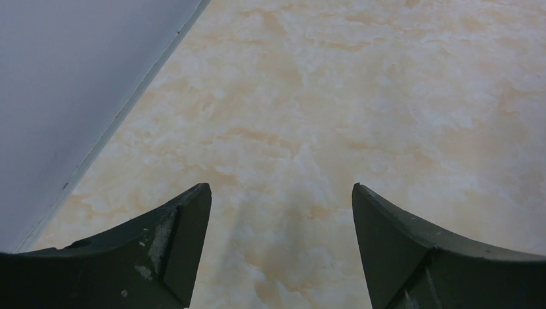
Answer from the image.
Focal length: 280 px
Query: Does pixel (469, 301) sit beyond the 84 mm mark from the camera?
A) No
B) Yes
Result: A)
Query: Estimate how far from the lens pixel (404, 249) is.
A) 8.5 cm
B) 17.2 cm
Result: A)
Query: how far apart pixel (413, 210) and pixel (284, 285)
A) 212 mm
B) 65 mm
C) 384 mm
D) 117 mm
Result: D)
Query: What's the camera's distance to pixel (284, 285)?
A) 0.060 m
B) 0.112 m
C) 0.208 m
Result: C)
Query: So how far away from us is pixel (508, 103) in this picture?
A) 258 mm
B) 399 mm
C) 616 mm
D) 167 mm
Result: A)
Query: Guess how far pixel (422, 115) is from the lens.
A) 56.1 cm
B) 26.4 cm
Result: B)
